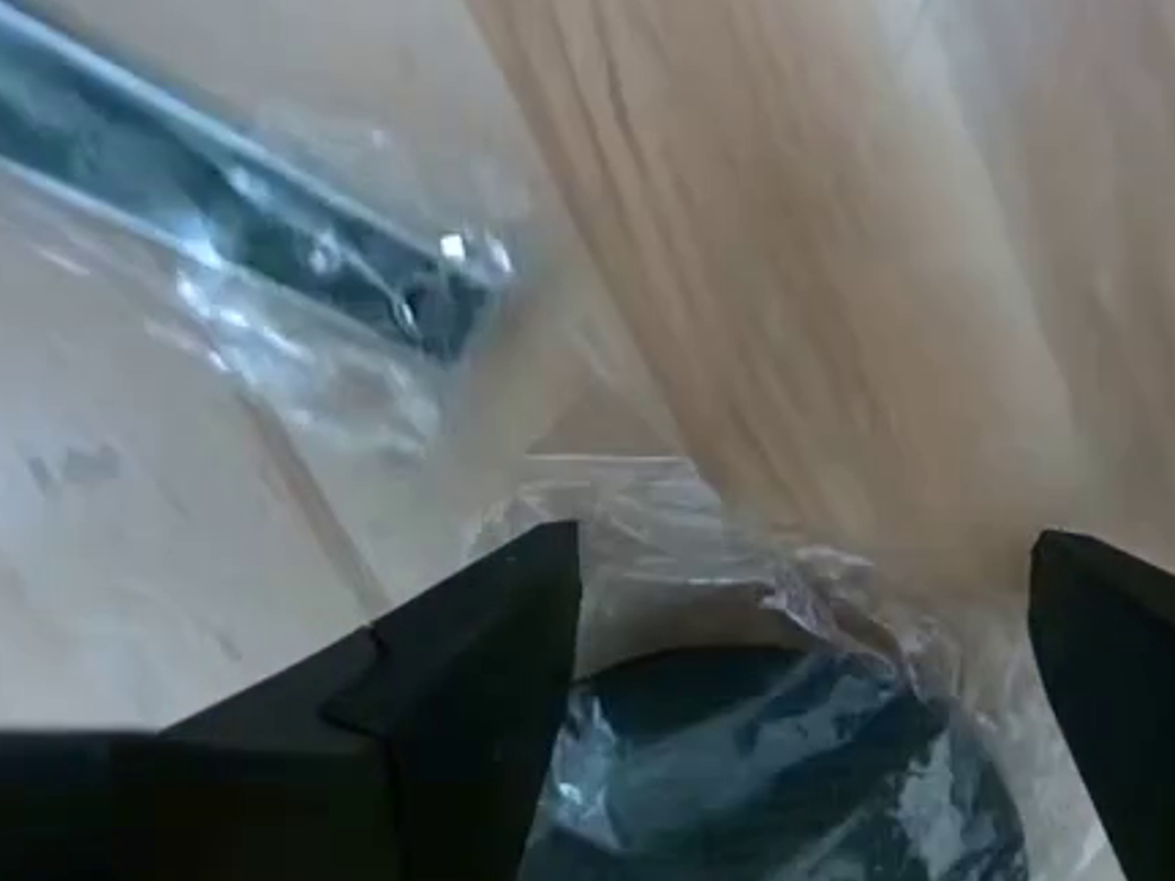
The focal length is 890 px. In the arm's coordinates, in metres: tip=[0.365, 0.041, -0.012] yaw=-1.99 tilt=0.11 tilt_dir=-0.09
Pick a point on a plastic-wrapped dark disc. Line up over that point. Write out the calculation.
Plastic-wrapped dark disc: pixel (760, 768)
Spot straight below the gripper: (807, 557)
Error right in the picture ≈ -0.006 m
Error up in the picture ≈ -0.026 m
Picture right, in the arm's axes = (cos(yaw), sin(yaw)) = (cos(-1.99), sin(-1.99)) = (-0.407, -0.913)
Picture up, in the arm's axes = (-sin(yaw), cos(yaw)) = (0.913, -0.407)
Move = error right × picture right + error up × picture up = -0.006 × (-0.407, -0.913) + (-0.026) × (0.913, -0.407) = (-0.021, 0.016) m
New position = tip + move = (0.365, 0.041) + (-0.021, 0.016) = (0.344, 0.057) m
Distance to move = √((-0.021)² + 0.016²) = 0.026 m
Lined up to begin with (within 0.02 m)? 0.026 ≥ 0.02, so no
